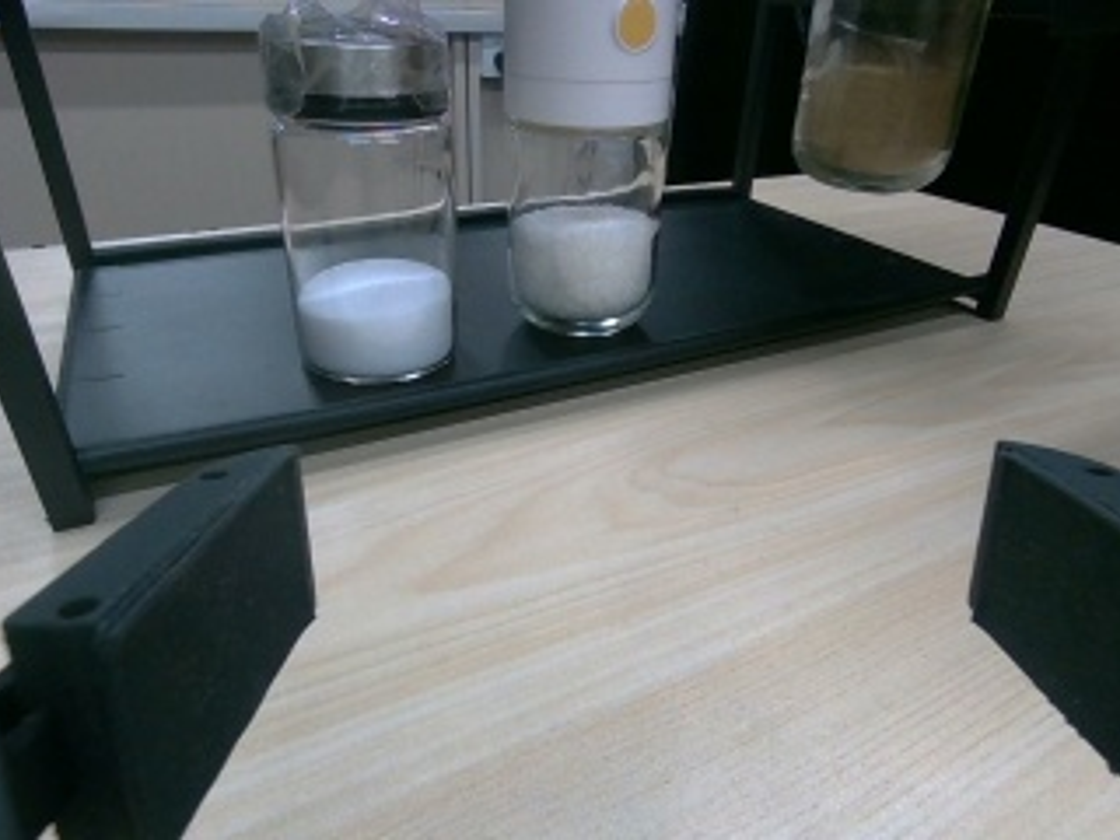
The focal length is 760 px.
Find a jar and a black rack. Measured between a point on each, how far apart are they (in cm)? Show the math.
Jar: at (894, 47), depth ≈ 25.9 cm
Black rack: at (187, 386), depth ≈ 25.6 cm
Difference across the image ≈ 26.8 cm
Depth difference = 25.9 - 25.6 = 0.3 cm
Total distance = √(difference across the image² + depth difference²) = √(26.8² + 0.3²) = 26.8 cm
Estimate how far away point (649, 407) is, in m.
0.28
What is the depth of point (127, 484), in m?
0.22
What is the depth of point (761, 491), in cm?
23.3
